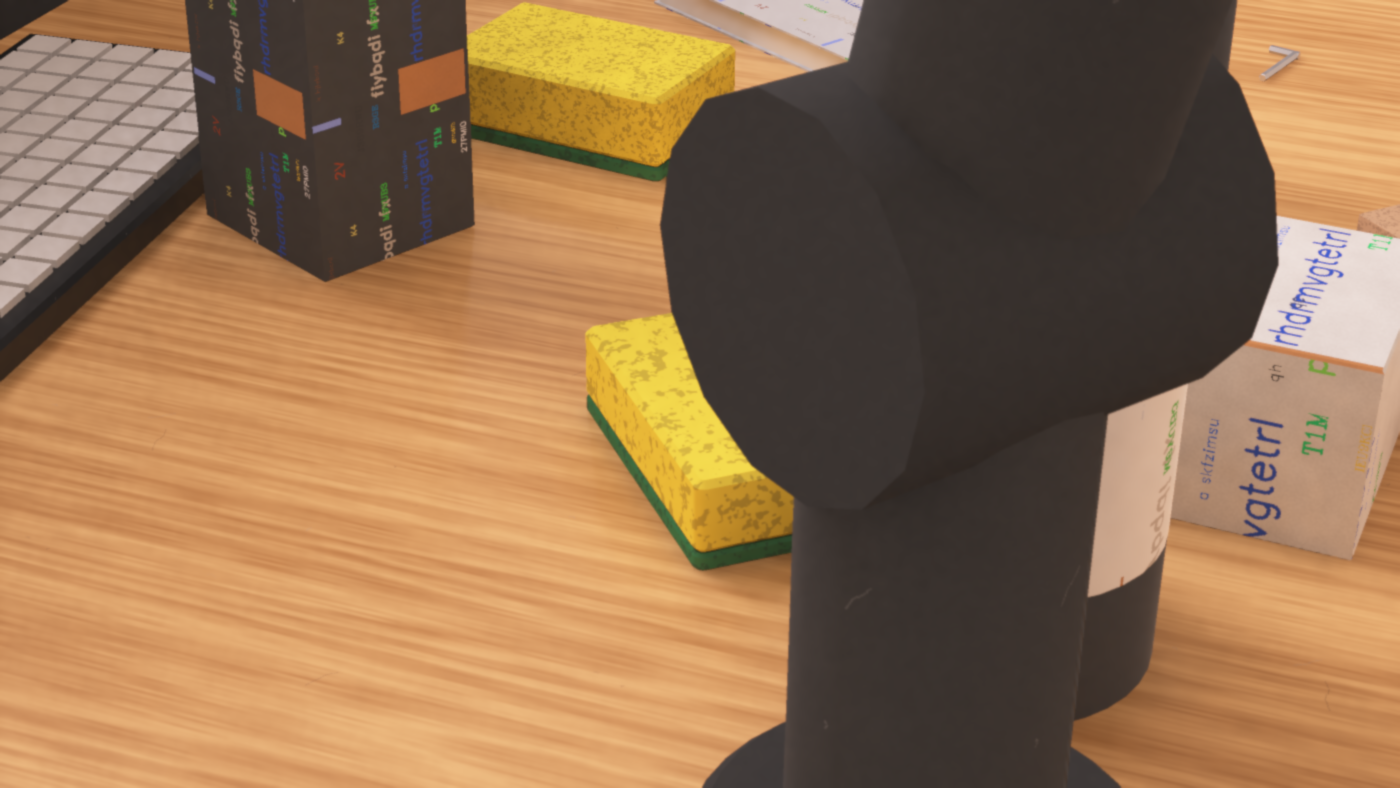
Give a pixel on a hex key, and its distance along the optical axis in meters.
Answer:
(1281, 63), 1.023 meters

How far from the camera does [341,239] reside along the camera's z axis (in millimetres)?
839

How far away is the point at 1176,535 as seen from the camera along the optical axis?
706 millimetres

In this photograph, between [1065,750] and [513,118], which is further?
[513,118]

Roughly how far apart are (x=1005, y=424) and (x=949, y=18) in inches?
3.06

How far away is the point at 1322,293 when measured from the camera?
704mm

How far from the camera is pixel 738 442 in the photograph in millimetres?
467

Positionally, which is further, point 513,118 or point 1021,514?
point 513,118

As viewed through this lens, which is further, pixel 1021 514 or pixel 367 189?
pixel 367 189

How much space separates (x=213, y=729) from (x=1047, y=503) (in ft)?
0.857

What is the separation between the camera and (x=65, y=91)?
946 mm

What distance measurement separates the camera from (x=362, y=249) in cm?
84.8

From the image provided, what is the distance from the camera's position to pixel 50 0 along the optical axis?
1140mm

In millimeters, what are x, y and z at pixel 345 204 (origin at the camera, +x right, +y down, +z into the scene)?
(-125, -67, 834)

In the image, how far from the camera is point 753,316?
450 mm

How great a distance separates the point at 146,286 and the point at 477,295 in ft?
0.385

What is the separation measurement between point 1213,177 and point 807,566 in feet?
0.374

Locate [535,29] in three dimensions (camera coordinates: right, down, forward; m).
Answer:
(-0.067, -0.148, 0.962)
